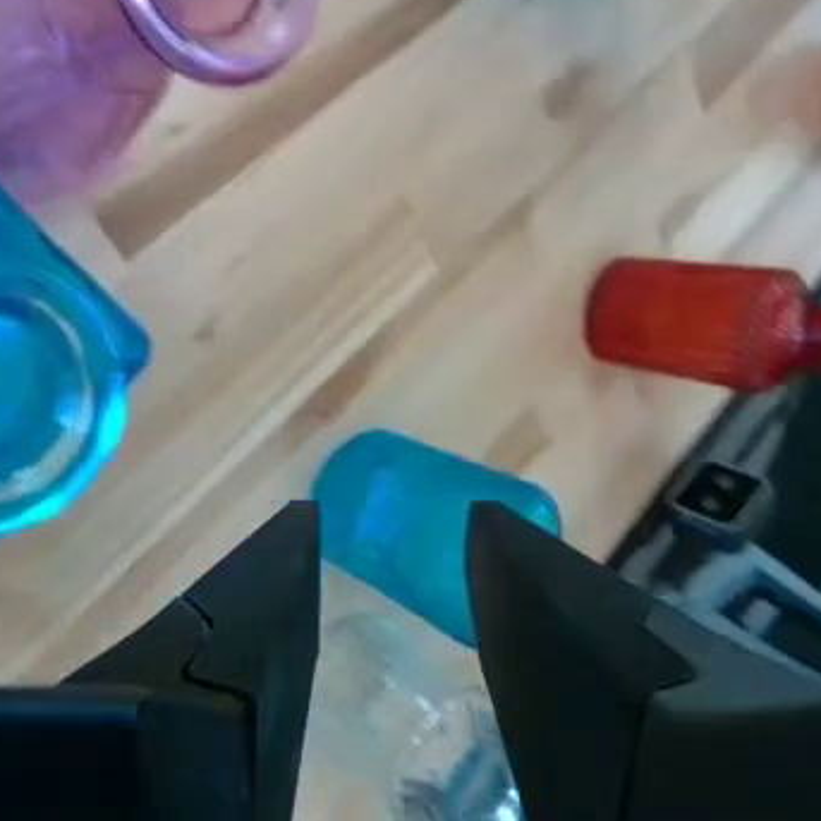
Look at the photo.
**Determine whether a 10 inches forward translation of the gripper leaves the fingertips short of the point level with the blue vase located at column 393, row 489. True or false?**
false

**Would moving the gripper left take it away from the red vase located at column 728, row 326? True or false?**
true

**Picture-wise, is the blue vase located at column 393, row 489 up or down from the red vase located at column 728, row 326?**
down

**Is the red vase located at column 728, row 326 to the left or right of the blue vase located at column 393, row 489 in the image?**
right

